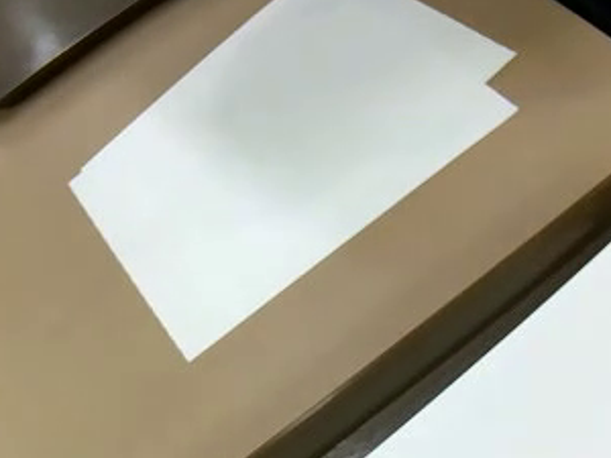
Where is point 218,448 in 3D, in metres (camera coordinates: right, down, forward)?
(-0.054, 0.137, 0.442)

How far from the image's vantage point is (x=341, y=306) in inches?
18.59

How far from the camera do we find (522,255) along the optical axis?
43.2cm

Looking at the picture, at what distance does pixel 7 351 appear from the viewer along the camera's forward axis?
523 millimetres

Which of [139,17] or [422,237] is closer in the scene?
[422,237]

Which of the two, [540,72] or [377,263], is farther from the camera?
[540,72]

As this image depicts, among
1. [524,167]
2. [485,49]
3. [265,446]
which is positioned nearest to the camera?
[265,446]

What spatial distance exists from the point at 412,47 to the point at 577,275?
23.8 centimetres

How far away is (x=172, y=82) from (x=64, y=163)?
116mm

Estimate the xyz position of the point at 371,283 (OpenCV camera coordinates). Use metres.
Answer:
(0.043, 0.035, 0.476)

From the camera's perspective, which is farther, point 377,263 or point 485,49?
point 485,49

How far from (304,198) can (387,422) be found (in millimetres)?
178

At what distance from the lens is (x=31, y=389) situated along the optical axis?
0.50 m

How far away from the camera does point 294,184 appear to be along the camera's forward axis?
0.53 metres

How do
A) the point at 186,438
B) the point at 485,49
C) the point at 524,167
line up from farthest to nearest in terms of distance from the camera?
the point at 485,49, the point at 524,167, the point at 186,438

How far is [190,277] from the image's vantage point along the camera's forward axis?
51.3cm

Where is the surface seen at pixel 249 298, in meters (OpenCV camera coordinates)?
(-0.038, 0.046, 0.493)

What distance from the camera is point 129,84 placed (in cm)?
63.7

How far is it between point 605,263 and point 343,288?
0.17 metres

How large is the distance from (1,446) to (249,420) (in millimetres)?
191

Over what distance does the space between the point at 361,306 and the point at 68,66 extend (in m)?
0.39

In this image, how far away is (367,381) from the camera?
41.8 centimetres

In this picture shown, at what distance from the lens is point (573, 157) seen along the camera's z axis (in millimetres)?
488
